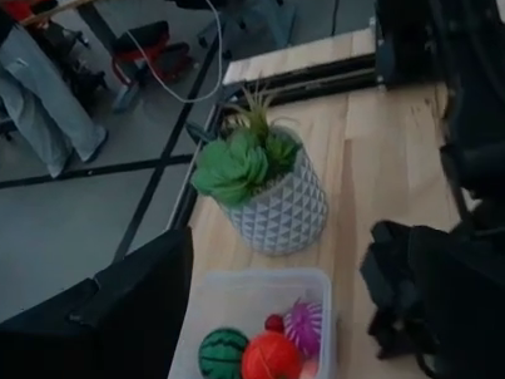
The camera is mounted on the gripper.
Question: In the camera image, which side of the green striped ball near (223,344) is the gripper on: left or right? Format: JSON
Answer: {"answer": "right"}

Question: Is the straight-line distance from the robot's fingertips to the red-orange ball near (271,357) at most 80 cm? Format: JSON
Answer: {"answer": true}

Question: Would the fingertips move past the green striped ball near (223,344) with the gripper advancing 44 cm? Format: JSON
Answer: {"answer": true}

